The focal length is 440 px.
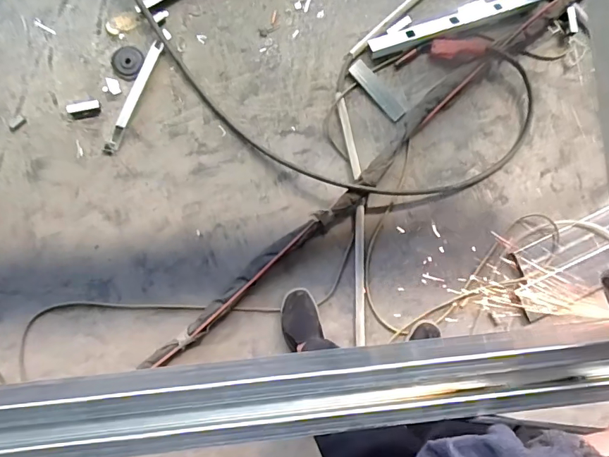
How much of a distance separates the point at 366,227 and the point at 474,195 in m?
0.338

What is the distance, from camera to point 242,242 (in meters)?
1.198

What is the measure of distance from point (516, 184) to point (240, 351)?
91.1 cm

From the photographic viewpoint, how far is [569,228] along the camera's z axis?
1.263 m

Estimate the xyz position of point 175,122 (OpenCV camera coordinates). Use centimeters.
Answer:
(-35.6, -29.3, 120.3)

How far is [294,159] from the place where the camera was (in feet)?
4.067

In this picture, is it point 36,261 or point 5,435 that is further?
point 36,261

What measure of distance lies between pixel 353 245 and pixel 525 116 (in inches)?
24.58

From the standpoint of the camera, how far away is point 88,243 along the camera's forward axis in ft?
3.784

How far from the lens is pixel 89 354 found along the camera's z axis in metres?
1.155

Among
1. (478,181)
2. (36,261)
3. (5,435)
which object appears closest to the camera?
(5,435)

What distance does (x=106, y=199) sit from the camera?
46.40 inches

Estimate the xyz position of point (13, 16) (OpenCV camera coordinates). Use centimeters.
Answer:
(-78.9, -57.4, 116.8)

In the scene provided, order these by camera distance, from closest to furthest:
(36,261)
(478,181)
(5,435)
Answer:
(5,435) → (36,261) → (478,181)

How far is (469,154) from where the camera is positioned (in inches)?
50.47

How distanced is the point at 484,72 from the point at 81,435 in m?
1.315

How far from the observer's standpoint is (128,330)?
116.1 centimetres

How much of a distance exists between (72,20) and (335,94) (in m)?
0.749

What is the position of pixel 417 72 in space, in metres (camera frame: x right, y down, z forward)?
(0.322, -0.444, 1.267)

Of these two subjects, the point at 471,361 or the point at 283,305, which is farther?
the point at 283,305

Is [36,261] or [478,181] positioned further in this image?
[478,181]

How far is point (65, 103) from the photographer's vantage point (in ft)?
3.811

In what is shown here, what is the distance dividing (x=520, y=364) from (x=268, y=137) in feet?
3.023
